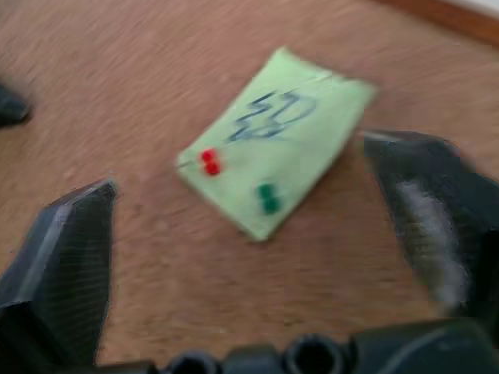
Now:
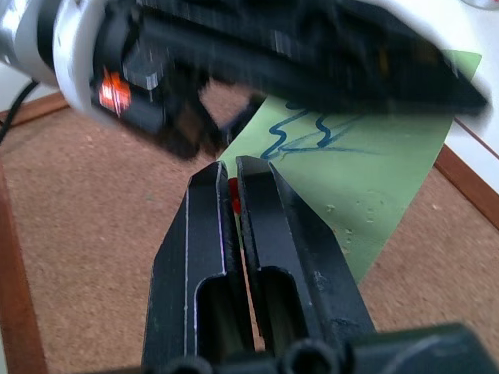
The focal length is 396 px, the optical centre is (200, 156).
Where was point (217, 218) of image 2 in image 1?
on the gripper
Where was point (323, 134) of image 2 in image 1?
moved
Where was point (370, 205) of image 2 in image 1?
moved
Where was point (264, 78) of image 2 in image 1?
moved
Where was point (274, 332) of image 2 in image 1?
on the gripper
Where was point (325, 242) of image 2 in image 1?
on the gripper
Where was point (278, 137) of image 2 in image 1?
moved
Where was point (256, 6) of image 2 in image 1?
out of view
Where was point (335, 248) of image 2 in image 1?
on the gripper
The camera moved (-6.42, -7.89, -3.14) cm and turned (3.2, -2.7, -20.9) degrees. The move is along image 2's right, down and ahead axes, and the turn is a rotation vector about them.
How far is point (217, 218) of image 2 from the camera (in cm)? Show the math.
Match in image 1: it moves with the camera, so can't triangulate
Depth by eye ≈ 7.7 cm
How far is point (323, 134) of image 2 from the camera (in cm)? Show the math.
Match in image 1: it moved, so can't triangulate
Depth by eye ≈ 10.8 cm
